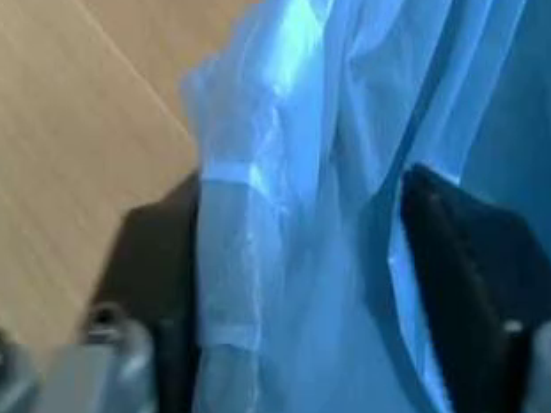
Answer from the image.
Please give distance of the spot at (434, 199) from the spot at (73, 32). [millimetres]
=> I'd say 308 millimetres.
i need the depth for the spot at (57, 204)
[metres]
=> 0.341 metres from the camera.
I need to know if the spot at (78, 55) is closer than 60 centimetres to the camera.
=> yes
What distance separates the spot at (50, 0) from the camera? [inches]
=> 14.8 inches from the camera.
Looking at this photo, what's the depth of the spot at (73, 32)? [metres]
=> 0.371 metres from the camera.
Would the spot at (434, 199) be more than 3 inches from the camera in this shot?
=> yes
